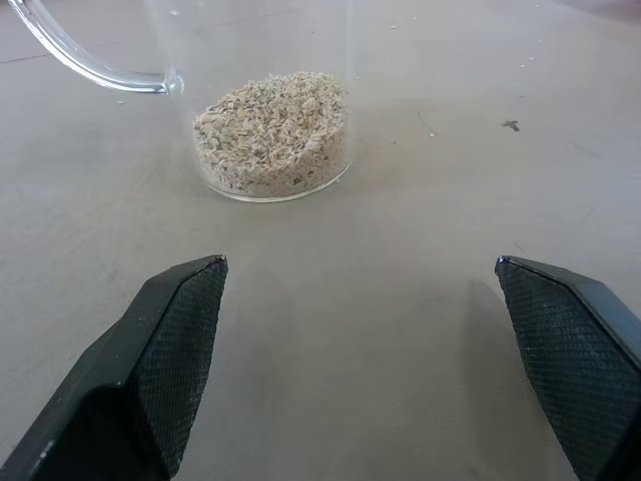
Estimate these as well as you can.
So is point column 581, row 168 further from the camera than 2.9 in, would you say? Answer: Yep.
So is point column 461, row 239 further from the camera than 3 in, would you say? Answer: Yep.
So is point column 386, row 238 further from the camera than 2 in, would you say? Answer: Yep.
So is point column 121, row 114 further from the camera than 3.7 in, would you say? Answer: Yep.
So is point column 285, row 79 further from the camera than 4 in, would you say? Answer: Yep.
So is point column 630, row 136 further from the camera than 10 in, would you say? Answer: Nope.
